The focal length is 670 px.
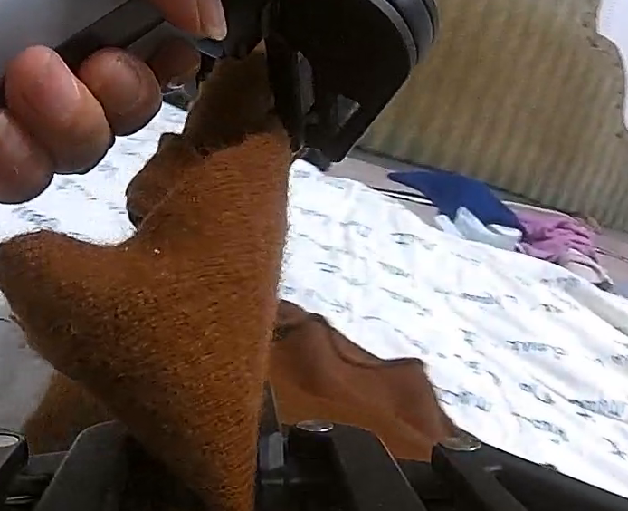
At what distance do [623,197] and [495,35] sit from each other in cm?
88.3

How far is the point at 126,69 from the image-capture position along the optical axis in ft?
0.474

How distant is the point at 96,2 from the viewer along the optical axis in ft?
0.420

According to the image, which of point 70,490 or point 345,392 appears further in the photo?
point 345,392

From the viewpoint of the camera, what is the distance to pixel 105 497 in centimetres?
7.4

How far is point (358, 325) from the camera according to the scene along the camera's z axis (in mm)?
462

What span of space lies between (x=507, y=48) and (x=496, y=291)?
1.200 m

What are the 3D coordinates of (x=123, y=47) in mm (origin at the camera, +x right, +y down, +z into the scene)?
(-43, -48, 147)

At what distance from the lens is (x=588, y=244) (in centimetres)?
123.1

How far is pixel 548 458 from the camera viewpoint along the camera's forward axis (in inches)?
14.68

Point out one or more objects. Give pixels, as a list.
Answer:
- brown knit (171, 320)

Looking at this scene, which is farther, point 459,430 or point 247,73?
point 459,430

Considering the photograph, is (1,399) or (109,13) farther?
(1,399)

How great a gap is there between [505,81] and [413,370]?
145.2cm

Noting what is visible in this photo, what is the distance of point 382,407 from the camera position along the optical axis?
35.2 centimetres

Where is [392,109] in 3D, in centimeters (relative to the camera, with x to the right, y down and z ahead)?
(18.6, -33.9, 154.5)

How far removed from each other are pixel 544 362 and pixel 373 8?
1.357ft

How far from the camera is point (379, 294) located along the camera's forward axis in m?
0.531
